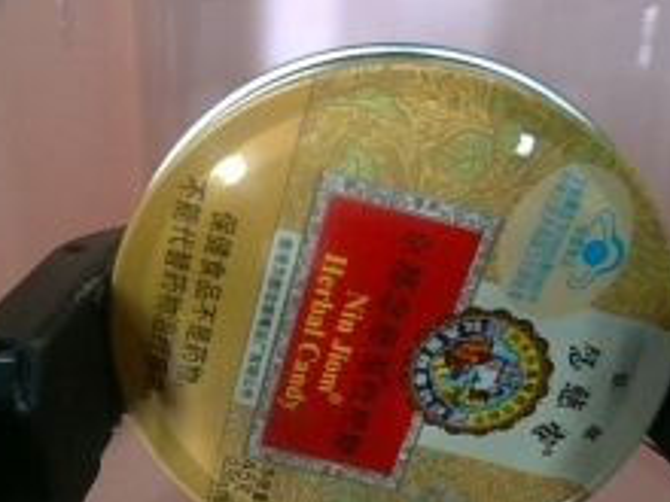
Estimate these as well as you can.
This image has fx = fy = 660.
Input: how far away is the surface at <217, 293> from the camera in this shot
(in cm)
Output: 7.8
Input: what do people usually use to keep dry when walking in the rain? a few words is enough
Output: an umbrella or raincoat
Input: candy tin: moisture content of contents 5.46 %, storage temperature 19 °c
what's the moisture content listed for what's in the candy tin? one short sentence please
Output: the moisture content is listed as 5.46 %.
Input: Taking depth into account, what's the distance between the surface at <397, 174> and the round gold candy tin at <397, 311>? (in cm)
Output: 1.6
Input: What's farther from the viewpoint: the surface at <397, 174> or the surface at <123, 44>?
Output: surface at <123, 44>
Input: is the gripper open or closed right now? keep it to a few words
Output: open, with fingers apart
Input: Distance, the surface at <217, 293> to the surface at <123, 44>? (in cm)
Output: 12.1
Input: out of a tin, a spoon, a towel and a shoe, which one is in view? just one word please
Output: tin
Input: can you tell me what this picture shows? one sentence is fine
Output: a round gold tin with a red label and a leafy pattern sits between two black gripper fingers, in front of a pinkish background.
